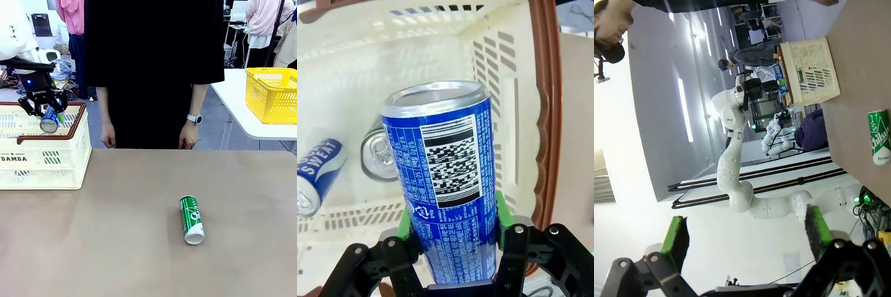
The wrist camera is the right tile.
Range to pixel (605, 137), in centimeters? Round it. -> 241 cm
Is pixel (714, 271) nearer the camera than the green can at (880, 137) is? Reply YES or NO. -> NO
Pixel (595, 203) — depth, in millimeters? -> 2753 mm
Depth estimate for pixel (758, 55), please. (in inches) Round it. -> 109 in
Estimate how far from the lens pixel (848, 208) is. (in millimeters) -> 1002 mm
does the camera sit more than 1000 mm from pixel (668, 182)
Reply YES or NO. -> YES
